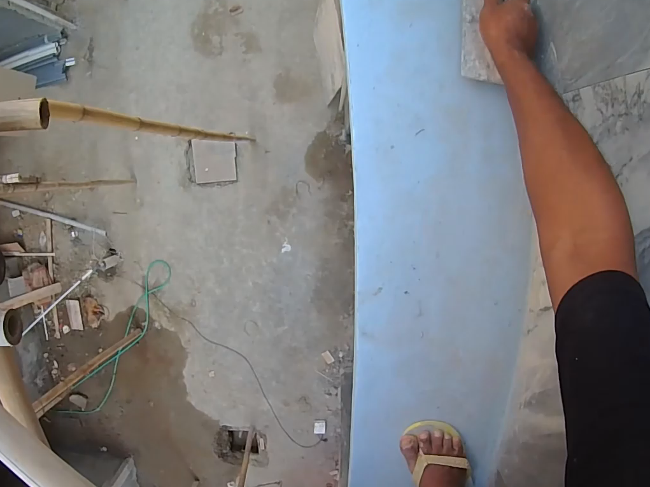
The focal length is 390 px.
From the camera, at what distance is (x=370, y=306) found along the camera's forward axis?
571 millimetres

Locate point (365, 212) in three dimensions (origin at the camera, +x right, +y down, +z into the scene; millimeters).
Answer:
(58, -44, 550)

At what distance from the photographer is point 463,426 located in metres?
0.60

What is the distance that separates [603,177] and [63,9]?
5011 mm

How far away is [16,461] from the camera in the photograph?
306 millimetres

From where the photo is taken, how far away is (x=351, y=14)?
1.638 feet

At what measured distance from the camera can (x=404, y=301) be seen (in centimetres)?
56.8

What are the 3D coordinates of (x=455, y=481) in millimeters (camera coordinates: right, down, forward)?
(240, 402, 563)

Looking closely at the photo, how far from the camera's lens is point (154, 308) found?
4.00 meters

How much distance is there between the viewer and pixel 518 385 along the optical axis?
549 millimetres

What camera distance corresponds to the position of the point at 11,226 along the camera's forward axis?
3.47m

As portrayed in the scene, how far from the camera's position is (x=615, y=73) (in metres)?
0.30

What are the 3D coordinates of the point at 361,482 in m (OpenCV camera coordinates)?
(0.081, 0.439, 0.629)
